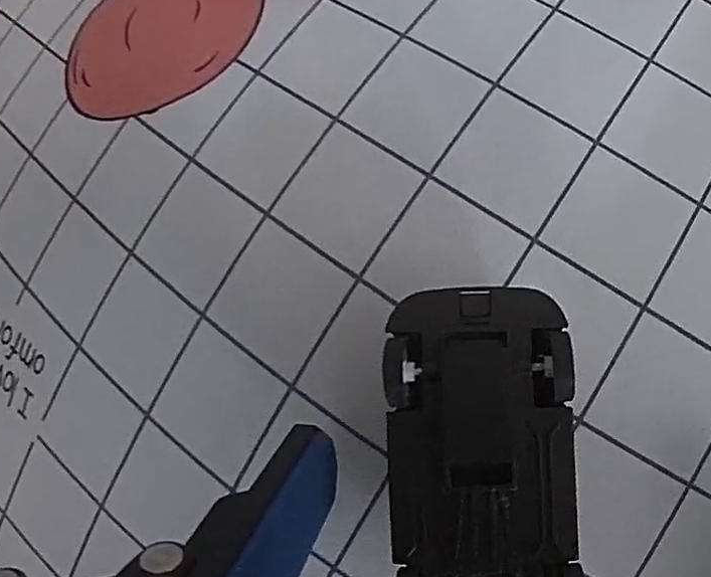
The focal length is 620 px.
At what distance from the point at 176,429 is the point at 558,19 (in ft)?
0.470

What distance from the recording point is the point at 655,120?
135 millimetres

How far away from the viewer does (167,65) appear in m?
0.172

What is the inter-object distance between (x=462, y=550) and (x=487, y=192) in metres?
0.080

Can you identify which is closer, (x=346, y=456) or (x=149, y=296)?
(x=346, y=456)

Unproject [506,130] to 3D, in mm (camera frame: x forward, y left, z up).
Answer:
(143, -36, 38)

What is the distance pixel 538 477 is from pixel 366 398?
0.152 feet

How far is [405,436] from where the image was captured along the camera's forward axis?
4.33 inches

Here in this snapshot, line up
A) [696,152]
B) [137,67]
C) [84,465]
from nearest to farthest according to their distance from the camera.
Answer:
[696,152] → [84,465] → [137,67]

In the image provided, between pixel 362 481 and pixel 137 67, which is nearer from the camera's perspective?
pixel 362 481

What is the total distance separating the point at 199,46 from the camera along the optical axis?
170 mm

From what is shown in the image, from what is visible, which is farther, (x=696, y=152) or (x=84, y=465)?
(x=84, y=465)

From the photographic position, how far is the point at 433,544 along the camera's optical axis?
10.4 centimetres

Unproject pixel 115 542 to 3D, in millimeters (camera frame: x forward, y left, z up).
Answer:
(145, 67, -65)

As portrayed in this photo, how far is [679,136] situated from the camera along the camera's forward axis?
0.132 metres

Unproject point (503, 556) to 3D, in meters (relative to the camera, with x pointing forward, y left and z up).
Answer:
(0.101, -0.024, -0.048)

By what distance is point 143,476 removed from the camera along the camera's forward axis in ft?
0.482

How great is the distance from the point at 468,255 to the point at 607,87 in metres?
0.056

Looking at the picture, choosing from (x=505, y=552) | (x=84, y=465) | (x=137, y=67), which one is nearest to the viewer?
(x=505, y=552)

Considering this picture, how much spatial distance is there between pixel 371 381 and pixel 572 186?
0.212 feet

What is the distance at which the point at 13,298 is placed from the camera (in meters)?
0.168

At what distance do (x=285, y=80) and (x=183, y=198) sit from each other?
41 millimetres

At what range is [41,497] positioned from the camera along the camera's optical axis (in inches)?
6.03
